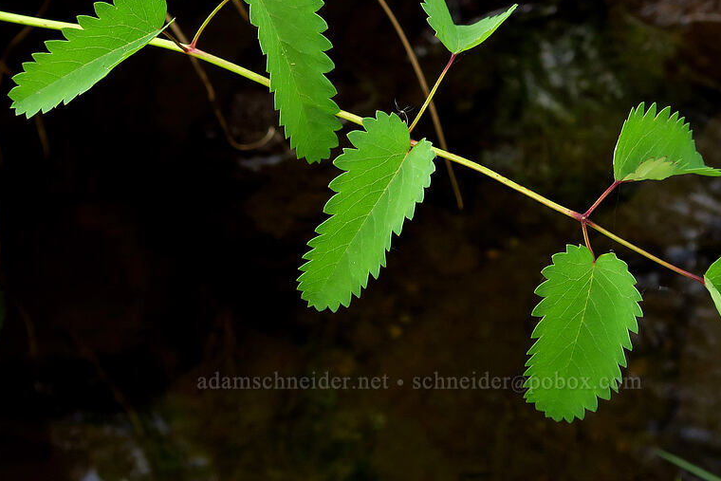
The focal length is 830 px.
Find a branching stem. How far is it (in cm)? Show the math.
Pixel: (432, 93)
Edge pixels: (409, 132), (454, 54)
Size in the image = sqrt((454 - 409)^2 + (132 - 54)^2) = 90 px
Actual size: about 1.7 cm
Distance = focal length * actual size / size in the image = 830 * 1.7 / 90 = 15.7 cm
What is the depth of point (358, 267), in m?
0.15
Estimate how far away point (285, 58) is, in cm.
15.5
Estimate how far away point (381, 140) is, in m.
0.15
